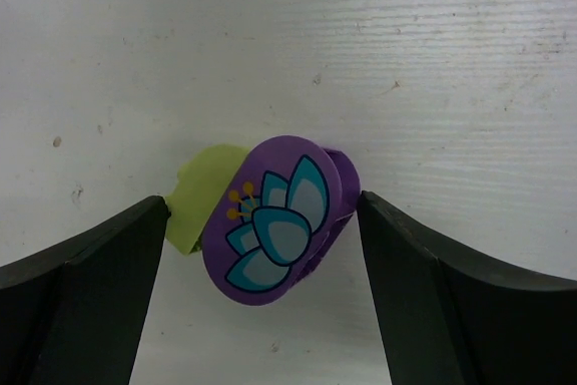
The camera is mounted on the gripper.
Operator: The yellow-green lego at (x=201, y=197), left of the hand or right of it?
Robot: left
Operator: At what distance from the camera does the yellow-green lego at (x=201, y=197) appear, in cm? No need to be exact.
Robot: 15 centimeters
